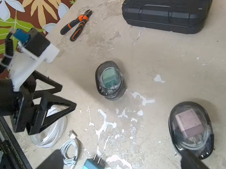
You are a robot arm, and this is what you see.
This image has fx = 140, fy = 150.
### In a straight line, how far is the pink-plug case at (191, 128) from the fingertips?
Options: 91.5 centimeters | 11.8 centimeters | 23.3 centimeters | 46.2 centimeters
23.3 centimeters

